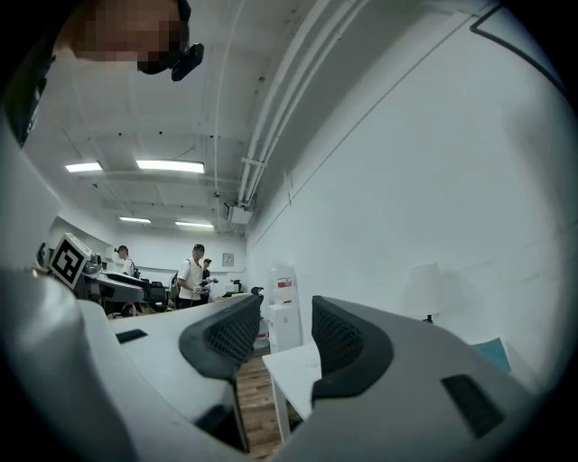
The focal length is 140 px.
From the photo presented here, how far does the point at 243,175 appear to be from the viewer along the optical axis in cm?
221.0

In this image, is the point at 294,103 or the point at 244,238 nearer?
the point at 294,103

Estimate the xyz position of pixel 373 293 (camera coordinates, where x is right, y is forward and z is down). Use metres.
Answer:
(0.507, 0.675, 0.383)

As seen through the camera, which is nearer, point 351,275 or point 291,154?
point 351,275

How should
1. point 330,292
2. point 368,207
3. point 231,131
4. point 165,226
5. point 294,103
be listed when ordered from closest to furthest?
point 368,207 → point 330,292 → point 294,103 → point 231,131 → point 165,226

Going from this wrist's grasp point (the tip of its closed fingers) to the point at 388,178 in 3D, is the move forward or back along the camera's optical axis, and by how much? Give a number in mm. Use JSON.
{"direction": "forward", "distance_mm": 542}

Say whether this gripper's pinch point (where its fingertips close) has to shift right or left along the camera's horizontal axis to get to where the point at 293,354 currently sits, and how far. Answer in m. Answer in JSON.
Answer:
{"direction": "right", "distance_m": 0.045}

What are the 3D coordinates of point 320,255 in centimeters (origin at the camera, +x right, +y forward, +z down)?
(30.0, 119.0, 24.6)

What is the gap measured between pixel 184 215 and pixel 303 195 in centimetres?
490.8

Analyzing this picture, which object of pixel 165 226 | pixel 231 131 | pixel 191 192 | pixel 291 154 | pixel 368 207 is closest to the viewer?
pixel 368 207

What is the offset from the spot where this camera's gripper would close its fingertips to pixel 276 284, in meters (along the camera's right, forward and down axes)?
(-0.106, 1.384, 0.591)

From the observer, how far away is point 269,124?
4.785ft

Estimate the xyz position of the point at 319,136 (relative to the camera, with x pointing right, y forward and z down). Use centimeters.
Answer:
(36.3, 133.5, -102.6)

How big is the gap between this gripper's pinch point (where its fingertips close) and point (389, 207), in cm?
80.5

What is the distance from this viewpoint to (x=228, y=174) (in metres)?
3.236

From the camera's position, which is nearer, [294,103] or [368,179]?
[368,179]

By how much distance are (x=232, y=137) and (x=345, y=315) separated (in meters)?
3.155

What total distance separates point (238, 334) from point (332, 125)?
157.5cm

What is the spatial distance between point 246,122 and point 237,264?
5238mm

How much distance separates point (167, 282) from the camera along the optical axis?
412.1cm

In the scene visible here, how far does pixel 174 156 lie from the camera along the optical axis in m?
2.401

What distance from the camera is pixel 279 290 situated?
1.474 meters

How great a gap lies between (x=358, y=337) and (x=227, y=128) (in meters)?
3.103

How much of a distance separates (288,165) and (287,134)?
696 mm

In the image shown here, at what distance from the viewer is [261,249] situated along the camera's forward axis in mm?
3265

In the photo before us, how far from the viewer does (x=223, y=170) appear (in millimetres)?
3071

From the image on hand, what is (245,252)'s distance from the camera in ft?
19.501
